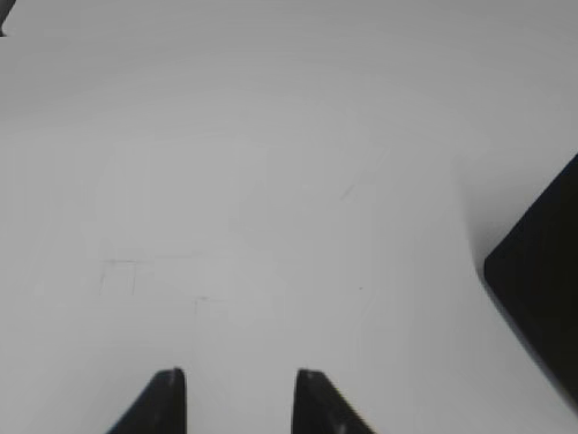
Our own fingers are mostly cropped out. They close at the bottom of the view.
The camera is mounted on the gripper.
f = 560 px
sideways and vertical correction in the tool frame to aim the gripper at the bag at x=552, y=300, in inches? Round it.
right by 7 inches; down by 3 inches

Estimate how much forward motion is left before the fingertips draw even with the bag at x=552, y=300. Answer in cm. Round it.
21 centimetres

